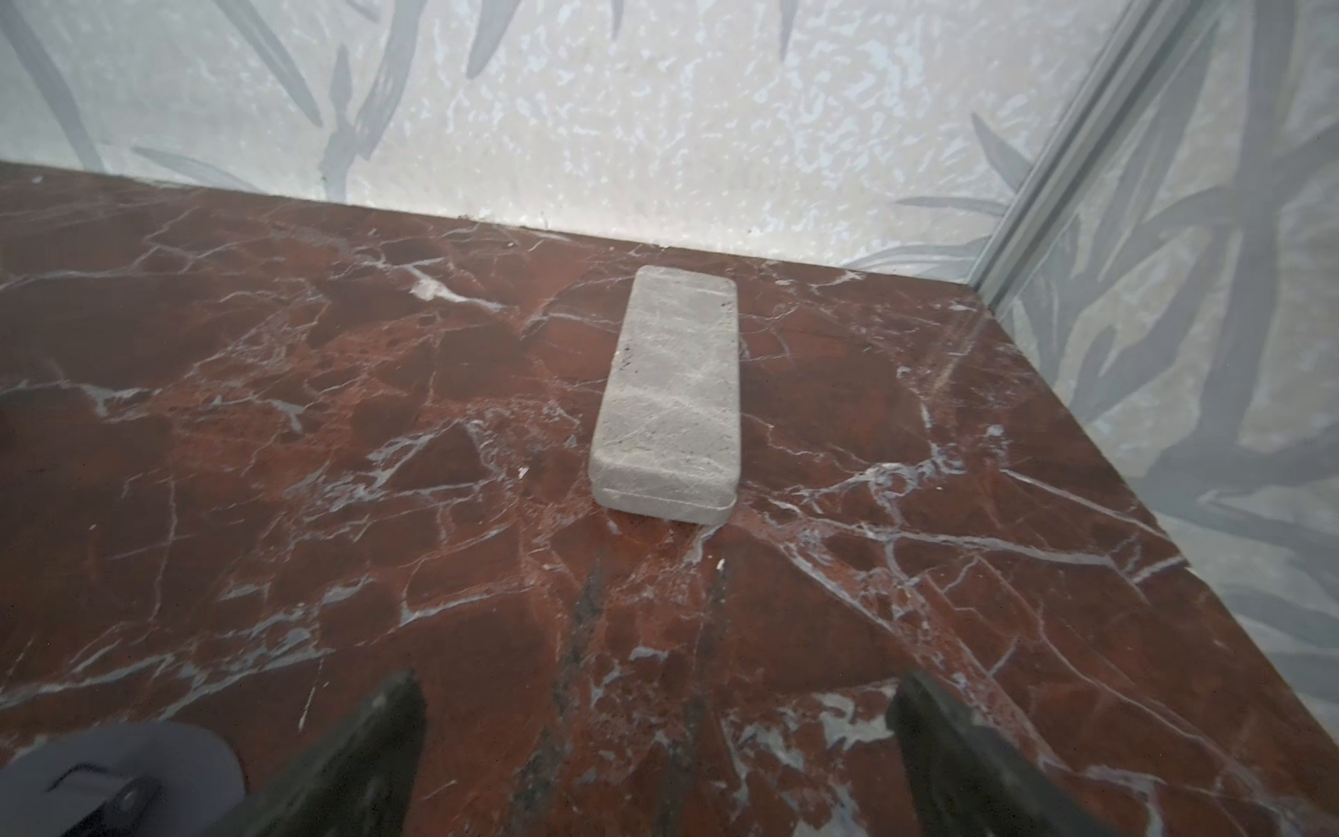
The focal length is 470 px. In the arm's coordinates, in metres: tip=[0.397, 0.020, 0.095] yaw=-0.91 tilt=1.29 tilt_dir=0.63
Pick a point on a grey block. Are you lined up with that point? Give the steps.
Grey block: pixel (669, 390)
Going straight down, the gripper lands at: (630, 794)
Offset right in the image ~ 0.010 m
Offset up in the image ~ 0.143 m
Image right, in the arm's axes = (cos(yaw), sin(yaw)) = (cos(-0.91), sin(-0.91)) = (0.614, -0.790)
Image up, in the arm's axes = (-sin(yaw), cos(yaw)) = (0.790, 0.614)
Move = offset right * image right + offset up * image up = 0.010 * (0.614, -0.790) + 0.143 * (0.790, 0.614) = (0.119, 0.080) m
Goal = tip + move = (0.397, 0.020) + (0.119, 0.080) = (0.516, 0.100) m
Length of the move = sqrt(0.119**2 + 0.080**2) = 0.143 m
Lined up (within 0.02 m)? 0.143 >= 0.02, so no
